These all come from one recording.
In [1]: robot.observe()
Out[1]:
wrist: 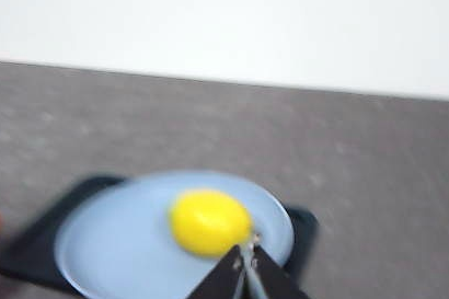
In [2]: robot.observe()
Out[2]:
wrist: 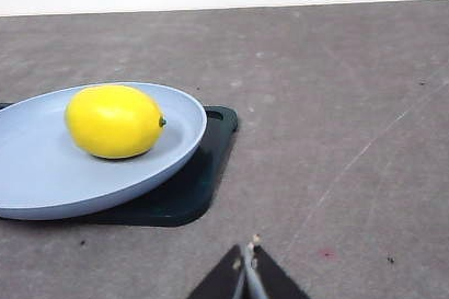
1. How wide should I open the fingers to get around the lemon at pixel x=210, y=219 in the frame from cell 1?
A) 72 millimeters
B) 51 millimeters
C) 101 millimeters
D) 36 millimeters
A
